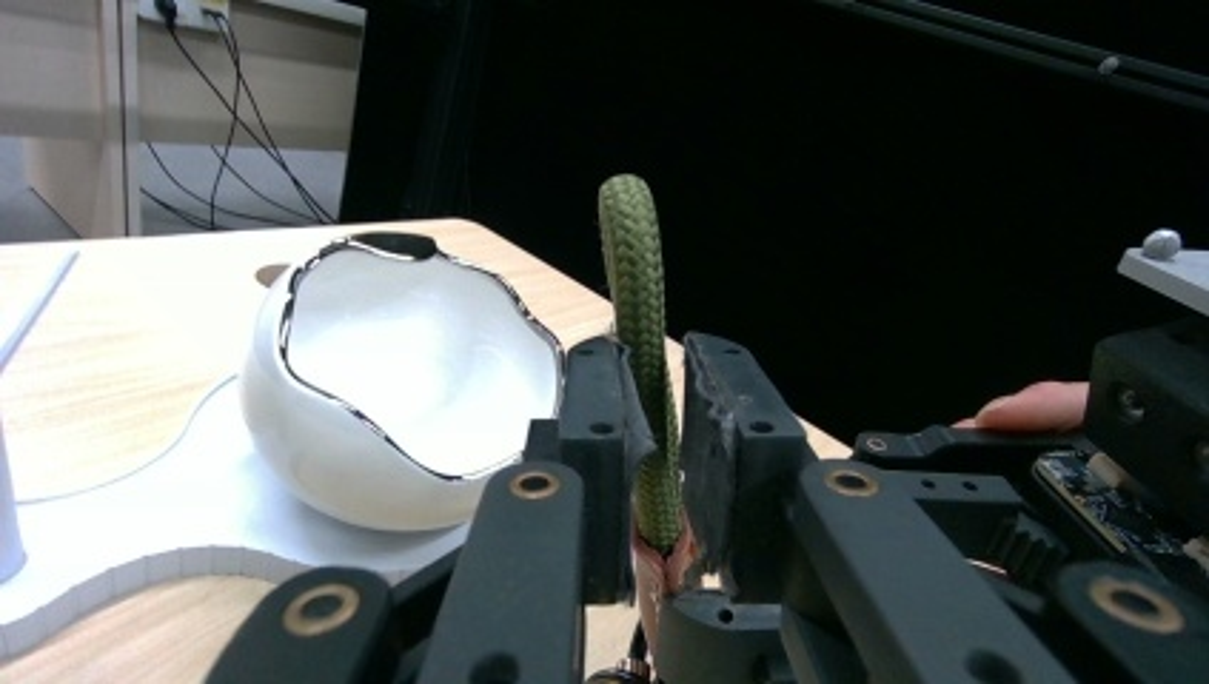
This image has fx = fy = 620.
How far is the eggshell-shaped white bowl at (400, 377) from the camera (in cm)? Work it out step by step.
True size ≈ 13.2 cm
Opposite edges: (294, 492), (480, 268)
Size in pixels = √((480 - 294)² + (492 - 268)²) = 291 px
Distance = focal length · true size / size in pixels = 620 · 13.2 / 291 = 28.1 cm
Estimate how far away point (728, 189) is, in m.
1.06
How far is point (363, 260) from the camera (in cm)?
26.3
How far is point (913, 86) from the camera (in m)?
0.87
